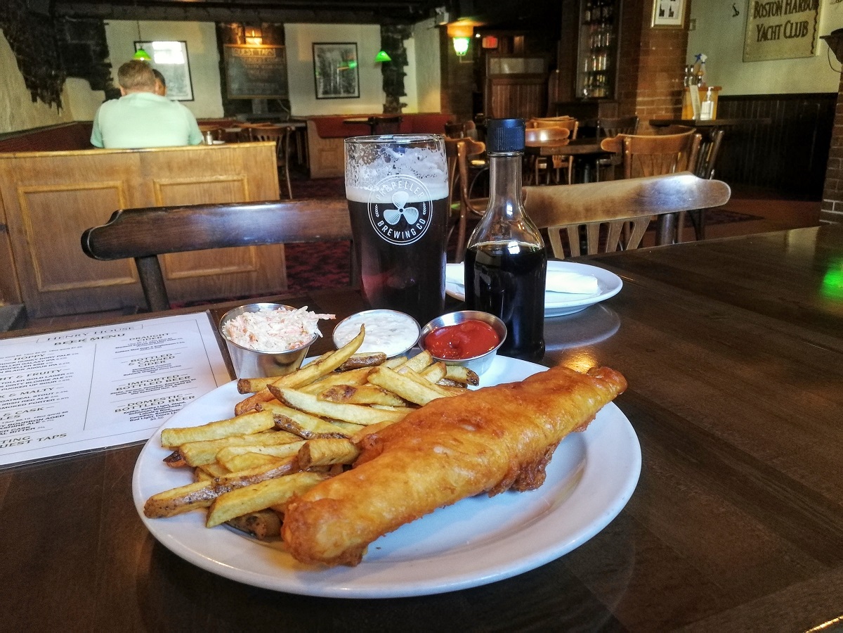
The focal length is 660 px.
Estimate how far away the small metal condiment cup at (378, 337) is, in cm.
48.4
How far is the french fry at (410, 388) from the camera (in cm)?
40.5
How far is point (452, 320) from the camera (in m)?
0.452
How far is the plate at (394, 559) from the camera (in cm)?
38.2
